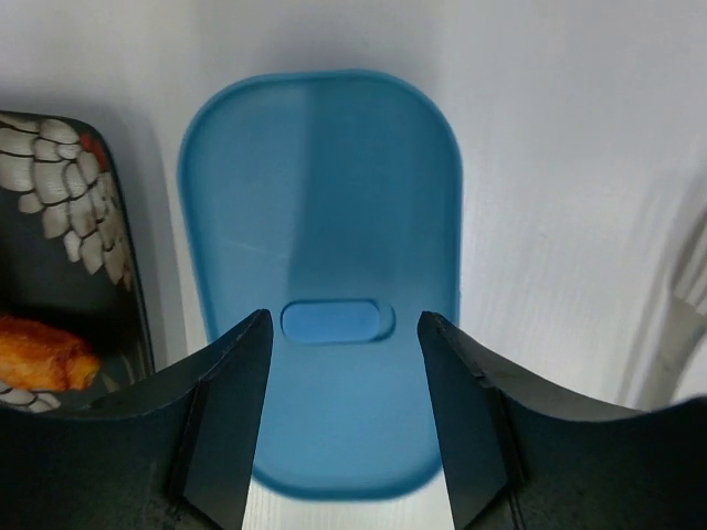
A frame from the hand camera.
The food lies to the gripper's left.
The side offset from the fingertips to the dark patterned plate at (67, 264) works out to 14 cm to the left.
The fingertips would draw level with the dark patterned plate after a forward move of 5 cm.
